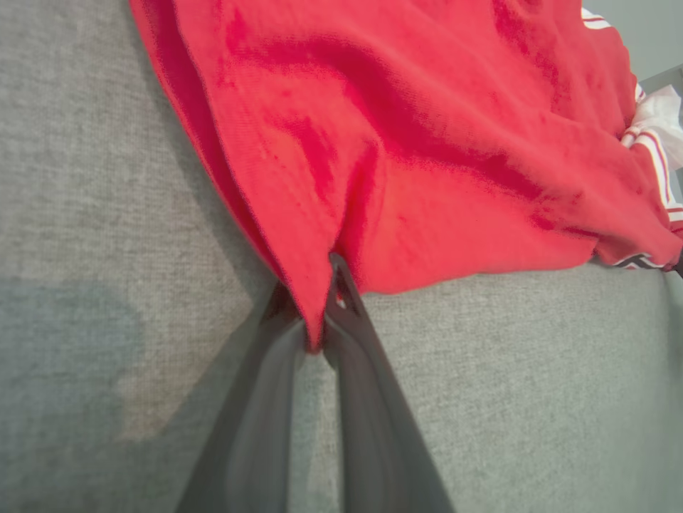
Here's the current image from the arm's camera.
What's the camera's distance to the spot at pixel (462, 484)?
approximately 12cm
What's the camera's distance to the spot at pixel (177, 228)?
approximately 8cm
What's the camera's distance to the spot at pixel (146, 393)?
approximately 7cm
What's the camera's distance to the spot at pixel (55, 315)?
approximately 6cm
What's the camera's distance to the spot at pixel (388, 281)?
approximately 11cm
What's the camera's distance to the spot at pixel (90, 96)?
approximately 7cm
